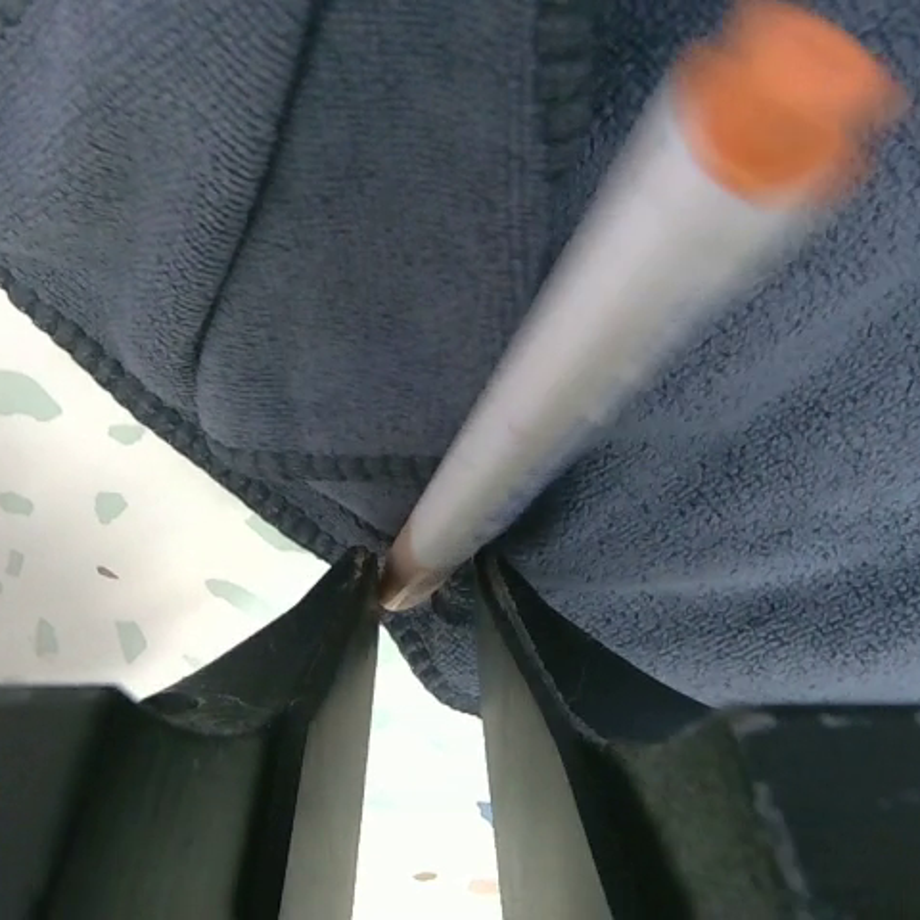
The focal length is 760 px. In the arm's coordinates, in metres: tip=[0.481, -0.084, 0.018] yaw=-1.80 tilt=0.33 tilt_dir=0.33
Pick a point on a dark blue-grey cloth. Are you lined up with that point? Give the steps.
Dark blue-grey cloth: at (286, 215)
Going straight down, the gripper lands at: (424, 562)
Error right in the picture ≈ -0.020 m
Error up in the picture ≈ 0.067 m
Picture right, in the arm's axes = (cos(yaw), sin(yaw)) = (cos(-1.80), sin(-1.80)) = (-0.227, -0.974)
Picture up, in the arm's axes = (-sin(yaw), cos(yaw)) = (0.974, -0.227)
Move = error right × picture right + error up × picture up = -0.020 × (-0.227, -0.974) + 0.067 × (0.974, -0.227) = (0.070, 0.004) m
Target = tip + move = (0.481, -0.084) + (0.070, 0.004) = (0.551, -0.080) m
Length of the move = √(0.070² + 0.004²) = 0.070 m
Lined up (within 0.02 m)? 0.070 ≥ 0.02, so no
